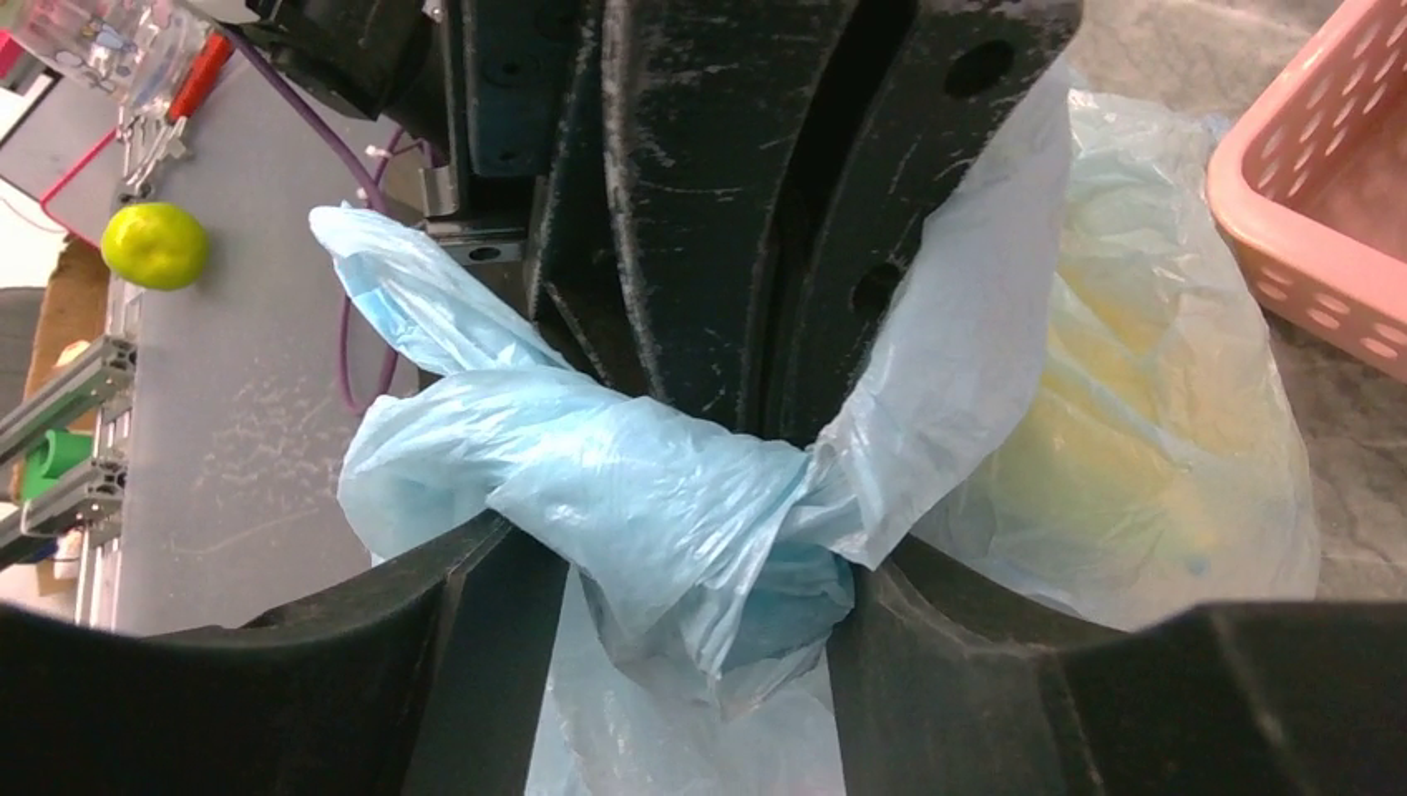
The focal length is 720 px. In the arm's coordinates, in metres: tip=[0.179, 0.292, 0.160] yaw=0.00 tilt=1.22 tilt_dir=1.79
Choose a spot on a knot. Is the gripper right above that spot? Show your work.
Knot: pixel (712, 531)
Where the gripper would land: (688, 484)
Offset right in the picture ≈ 0.032 m
Offset up in the picture ≈ -0.015 m
Picture right, in the arm's axes = (cos(yaw), sin(yaw)) = (cos(0.00), sin(0.00)) = (1.000, 0.000)
Picture up, in the arm's axes = (-sin(yaw), cos(yaw)) = (0.000, 1.000)
Move = offset right * picture right + offset up * picture up = 0.032 * (1.000, 0.000) + (-0.015) * (0.000, 1.000) = (0.032, -0.015) m
New position = tip + move = (0.179, 0.292) + (0.032, -0.015) = (0.211, 0.277) m
Distance to move = sqrt(0.032^2 + (-0.015)^2) = 0.035 m
Lined up (within 0.02 m)? 0.035 >= 0.02, so no
